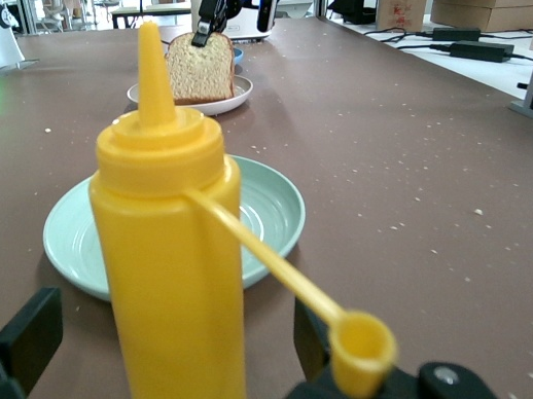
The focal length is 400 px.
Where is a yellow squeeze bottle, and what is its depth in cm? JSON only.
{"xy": [172, 259], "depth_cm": 10.9}
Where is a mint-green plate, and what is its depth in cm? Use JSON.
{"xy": [271, 201], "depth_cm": 34.0}
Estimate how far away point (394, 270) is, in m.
0.272
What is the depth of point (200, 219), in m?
0.106
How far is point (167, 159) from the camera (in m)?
0.103
